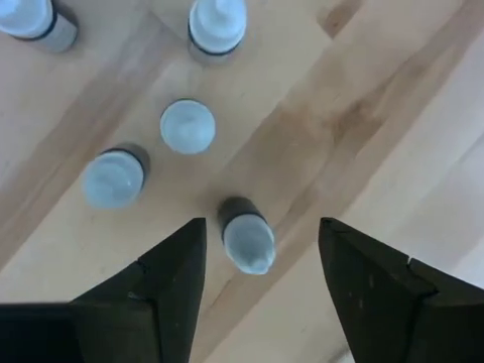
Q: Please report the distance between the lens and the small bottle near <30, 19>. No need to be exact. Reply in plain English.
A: It's roughly 92 mm from the lens.
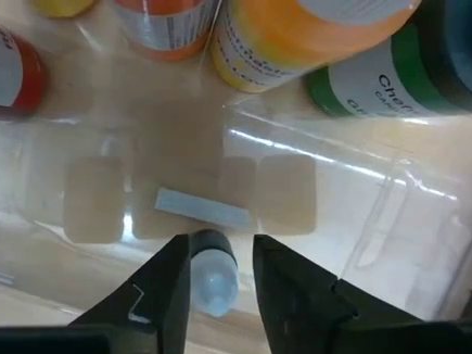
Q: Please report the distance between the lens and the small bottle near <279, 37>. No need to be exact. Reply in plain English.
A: It's roughly 69 mm from the lens.
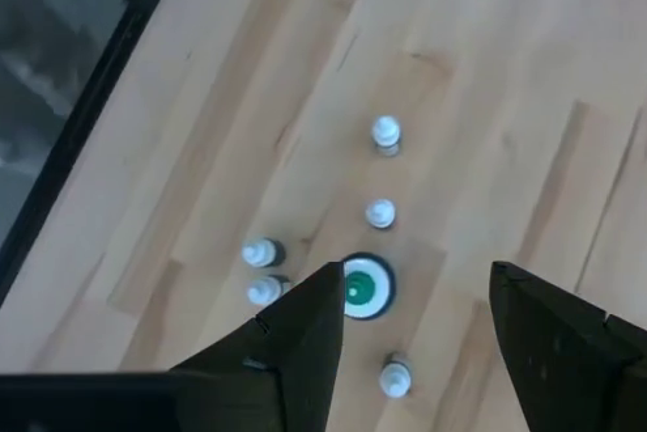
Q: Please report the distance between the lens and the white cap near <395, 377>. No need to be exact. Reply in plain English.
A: It's roughly 243 mm from the lens.
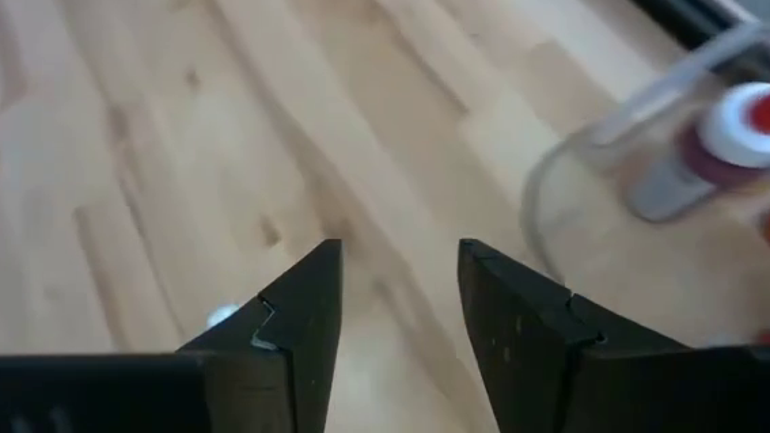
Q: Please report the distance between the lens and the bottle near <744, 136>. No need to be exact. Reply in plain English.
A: It's roughly 151 mm from the lens.
